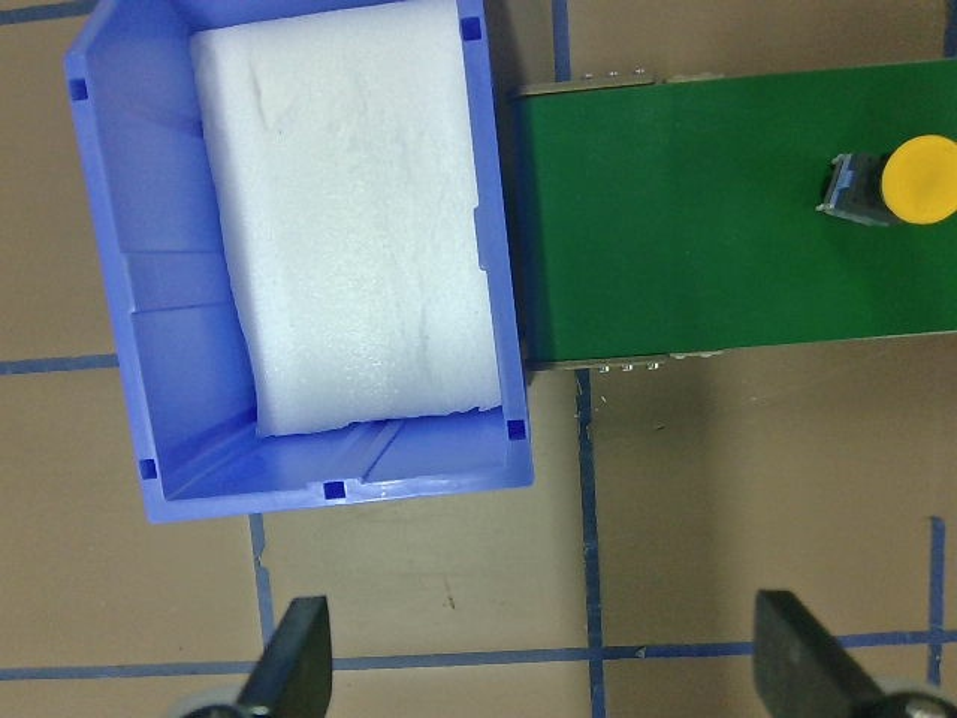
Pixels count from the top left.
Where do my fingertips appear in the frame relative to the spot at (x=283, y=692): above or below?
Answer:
above
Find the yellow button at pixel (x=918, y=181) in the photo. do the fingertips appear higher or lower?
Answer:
lower
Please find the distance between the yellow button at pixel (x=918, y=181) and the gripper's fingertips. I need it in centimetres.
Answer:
28.9
